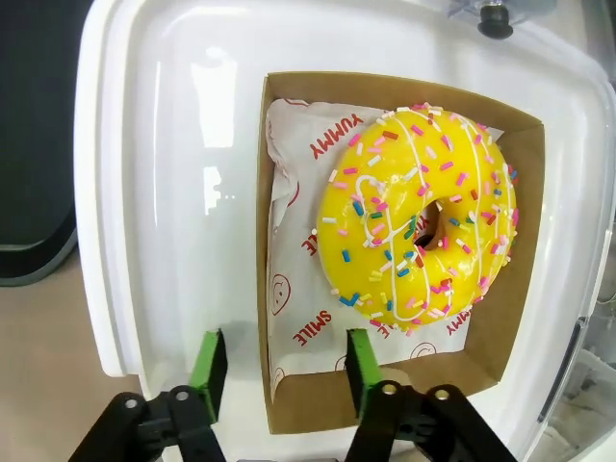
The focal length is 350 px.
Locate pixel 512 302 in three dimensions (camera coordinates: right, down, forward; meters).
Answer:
(0.105, 0.033, 0.156)

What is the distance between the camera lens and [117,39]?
0.098 m

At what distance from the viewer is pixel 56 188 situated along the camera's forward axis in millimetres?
122

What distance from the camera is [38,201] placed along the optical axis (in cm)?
12.1

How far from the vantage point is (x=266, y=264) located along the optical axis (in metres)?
0.134

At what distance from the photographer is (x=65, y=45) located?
10.8 centimetres

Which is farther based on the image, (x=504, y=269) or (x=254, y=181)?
(x=504, y=269)

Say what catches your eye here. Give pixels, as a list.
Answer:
- donut [418, 217]

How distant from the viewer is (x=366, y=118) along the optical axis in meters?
0.137

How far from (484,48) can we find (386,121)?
3.48 inches

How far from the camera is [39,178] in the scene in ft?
0.392

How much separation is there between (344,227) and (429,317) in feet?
0.180

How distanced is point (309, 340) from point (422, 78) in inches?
5.25

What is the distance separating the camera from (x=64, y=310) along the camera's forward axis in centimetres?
13.6

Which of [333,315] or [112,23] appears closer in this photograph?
[112,23]

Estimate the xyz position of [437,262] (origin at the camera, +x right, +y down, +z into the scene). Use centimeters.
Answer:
(5.1, 1.0, 13.1)

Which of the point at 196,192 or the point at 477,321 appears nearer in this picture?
the point at 196,192

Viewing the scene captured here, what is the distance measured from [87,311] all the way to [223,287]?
70 mm
